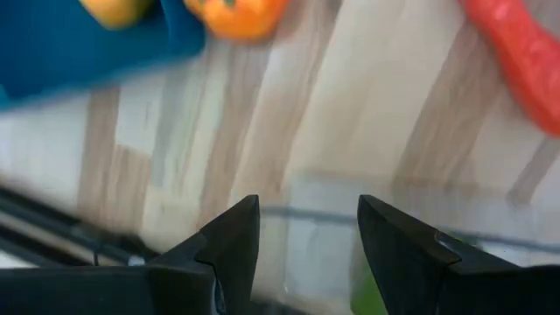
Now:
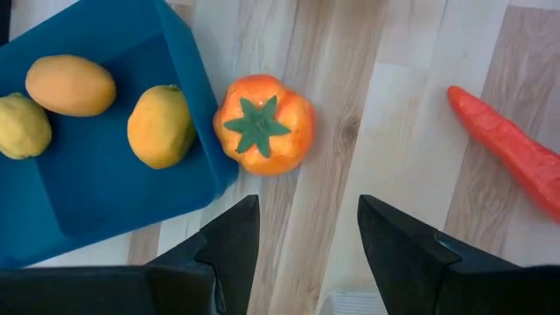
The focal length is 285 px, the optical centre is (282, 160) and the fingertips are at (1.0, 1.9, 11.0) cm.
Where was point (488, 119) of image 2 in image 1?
out of view
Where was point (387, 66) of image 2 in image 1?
out of view
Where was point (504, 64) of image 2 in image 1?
out of view
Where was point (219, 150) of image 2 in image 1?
[178, 0]
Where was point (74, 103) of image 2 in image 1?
out of view
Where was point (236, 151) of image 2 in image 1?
[197, 1]
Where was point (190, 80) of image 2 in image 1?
out of view
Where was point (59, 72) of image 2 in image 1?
out of view
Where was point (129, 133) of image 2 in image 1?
out of view
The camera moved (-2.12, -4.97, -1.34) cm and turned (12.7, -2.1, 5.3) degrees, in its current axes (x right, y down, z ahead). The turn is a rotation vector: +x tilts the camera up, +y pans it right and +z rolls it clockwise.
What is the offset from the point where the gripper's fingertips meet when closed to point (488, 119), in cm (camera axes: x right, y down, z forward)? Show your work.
Same point in image 1: out of view, so can't triangulate
Depth by eye ~ 20.9 cm
Right of the camera ~ 15.3 cm
Down from the camera ~ -3.0 cm
Offset = (right, down, depth) - fingertips = (15.3, -3.0, 20.9) - (1.0, 1.9, 11.0) = (14.3, -4.9, 9.9) cm
If I closed now, would that point be between the fingertips? no
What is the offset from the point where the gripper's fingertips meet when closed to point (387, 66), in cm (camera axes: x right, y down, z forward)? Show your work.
Same point in image 1: out of view, so can't triangulate
Depth by eye ~ 23.9 cm
Right of the camera = (x - centre x) * depth / focal length = (387 - 282) * 23.9 / 285 = 8.8 cm
Down from the camera = (y - centre y) * depth / focal length = (66 - 160) * 23.9 / 285 = -7.9 cm
Offset = (right, down, depth) - fingertips = (8.8, -7.9, 23.9) - (1.0, 1.9, 11.0) = (7.8, -9.8, 12.9) cm
If I closed now, would that point be between the fingertips? no
